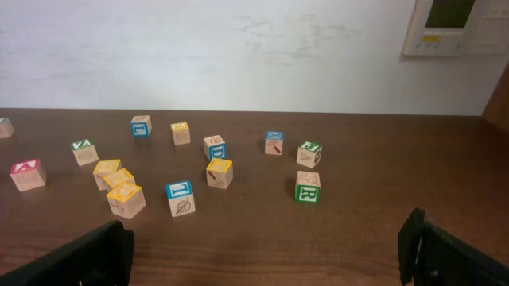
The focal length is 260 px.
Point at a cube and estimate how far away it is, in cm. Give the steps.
Pixel: (27, 171)
Opposite edges: (24, 162), (32, 188)
Size in the image = sqrt((32 - 24)^2 + (188 - 162)^2) = 27 px
Real size: about 4.0 cm
Depth = focal length * real size / size in the image = 260 * 4.0 / 27 = 38.5 cm
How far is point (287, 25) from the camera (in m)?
0.535
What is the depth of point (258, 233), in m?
0.306
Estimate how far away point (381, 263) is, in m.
0.275
